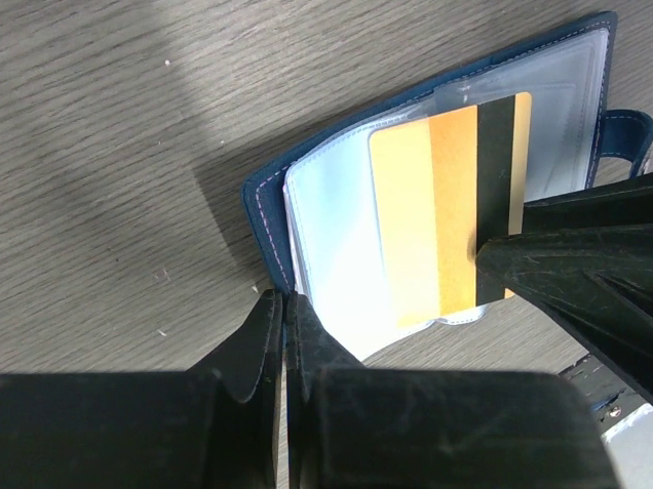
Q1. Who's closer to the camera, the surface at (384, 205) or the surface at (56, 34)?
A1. The surface at (56, 34).

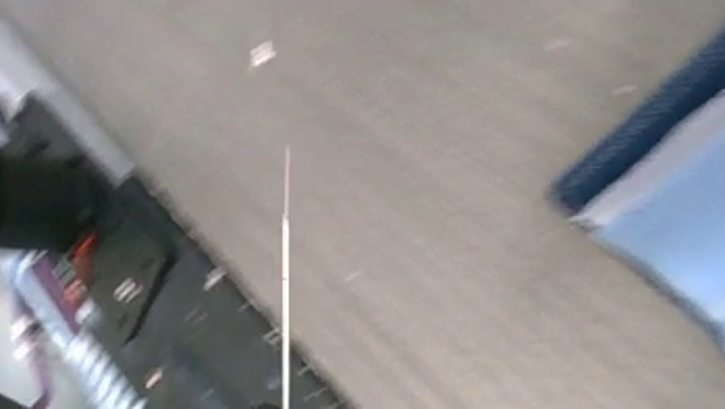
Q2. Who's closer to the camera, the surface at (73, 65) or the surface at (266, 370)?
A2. The surface at (266, 370).

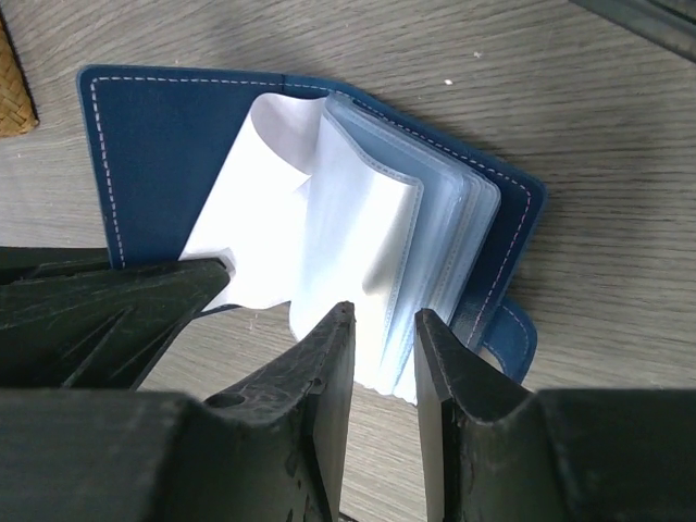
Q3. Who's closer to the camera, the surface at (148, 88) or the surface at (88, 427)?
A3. The surface at (88, 427).

